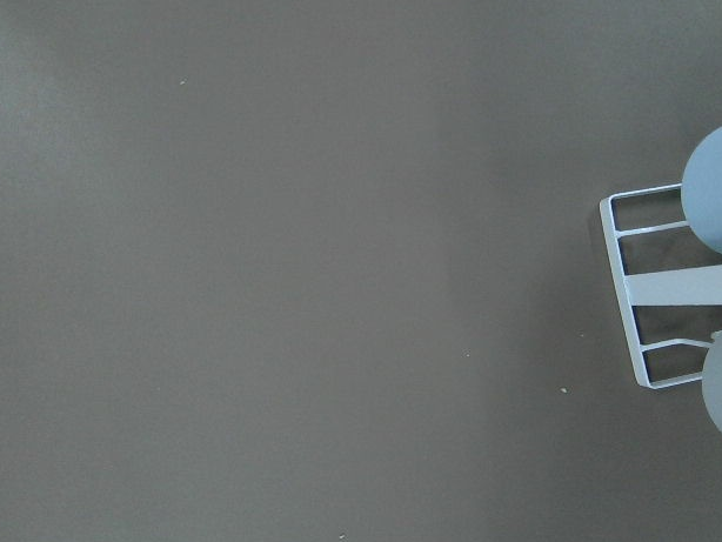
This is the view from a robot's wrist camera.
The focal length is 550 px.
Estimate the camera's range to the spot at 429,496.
About 36.3 centimetres
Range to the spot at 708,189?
About 28.4 centimetres
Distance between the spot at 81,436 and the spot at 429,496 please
About 23.5 centimetres
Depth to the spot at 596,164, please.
About 38.3 centimetres
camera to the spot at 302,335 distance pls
About 36.9 centimetres
